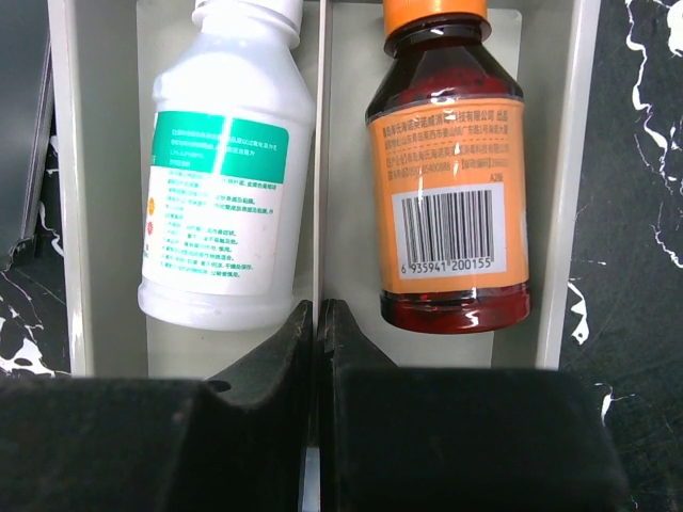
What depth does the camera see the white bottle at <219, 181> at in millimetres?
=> Depth: 134mm.
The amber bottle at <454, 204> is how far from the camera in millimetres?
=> About 133mm from the camera.
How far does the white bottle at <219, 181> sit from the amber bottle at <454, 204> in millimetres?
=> approx 75mm
